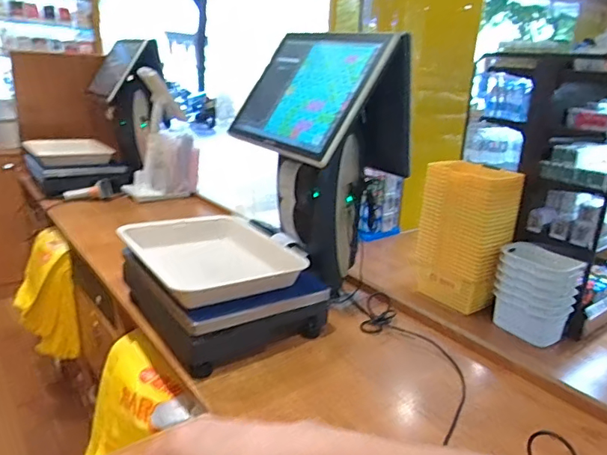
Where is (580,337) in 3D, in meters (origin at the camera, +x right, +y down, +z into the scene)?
(1.452, 0.575, 2.381)

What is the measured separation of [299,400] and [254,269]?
28.1 cm

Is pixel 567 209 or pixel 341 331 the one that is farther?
pixel 567 209

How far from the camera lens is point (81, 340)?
150.9 cm

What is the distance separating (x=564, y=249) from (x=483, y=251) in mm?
411

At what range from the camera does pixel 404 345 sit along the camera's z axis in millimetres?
893

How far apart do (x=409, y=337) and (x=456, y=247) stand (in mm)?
1891

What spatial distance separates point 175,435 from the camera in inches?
12.57

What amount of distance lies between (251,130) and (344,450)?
77.2 centimetres

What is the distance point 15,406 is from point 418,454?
1.877m

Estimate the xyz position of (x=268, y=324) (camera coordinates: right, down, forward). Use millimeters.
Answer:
(-62, 174, 858)

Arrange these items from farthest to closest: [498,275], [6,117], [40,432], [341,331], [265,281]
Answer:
[498,275] → [6,117] → [40,432] → [341,331] → [265,281]

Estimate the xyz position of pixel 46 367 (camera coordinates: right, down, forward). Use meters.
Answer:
(-1.010, 0.553, 1.944)

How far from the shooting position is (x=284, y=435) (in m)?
0.305

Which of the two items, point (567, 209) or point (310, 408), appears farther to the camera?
point (567, 209)

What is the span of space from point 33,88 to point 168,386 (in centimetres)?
160.5

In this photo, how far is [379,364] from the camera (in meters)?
0.839

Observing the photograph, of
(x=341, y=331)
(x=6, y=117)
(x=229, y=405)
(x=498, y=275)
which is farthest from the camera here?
(x=498, y=275)

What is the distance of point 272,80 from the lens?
3.355ft

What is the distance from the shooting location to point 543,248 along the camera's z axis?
2415mm

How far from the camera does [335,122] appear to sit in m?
0.817

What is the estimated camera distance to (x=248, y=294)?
0.814 m

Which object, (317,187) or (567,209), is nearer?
(317,187)
